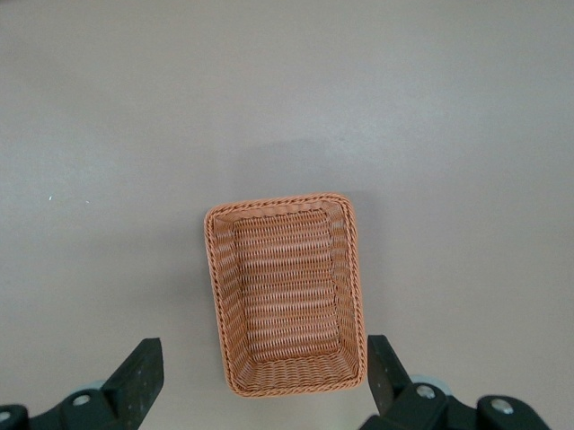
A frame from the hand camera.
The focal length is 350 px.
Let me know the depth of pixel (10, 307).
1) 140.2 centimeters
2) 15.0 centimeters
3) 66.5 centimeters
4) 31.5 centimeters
3
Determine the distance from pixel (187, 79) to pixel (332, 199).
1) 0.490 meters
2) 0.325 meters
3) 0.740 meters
2
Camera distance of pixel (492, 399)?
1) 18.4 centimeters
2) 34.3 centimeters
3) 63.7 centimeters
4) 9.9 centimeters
4
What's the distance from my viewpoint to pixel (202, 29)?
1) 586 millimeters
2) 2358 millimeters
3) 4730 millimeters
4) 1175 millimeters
1
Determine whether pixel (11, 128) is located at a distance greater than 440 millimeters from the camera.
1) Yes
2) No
1
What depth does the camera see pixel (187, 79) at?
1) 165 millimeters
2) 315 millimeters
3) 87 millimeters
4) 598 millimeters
4
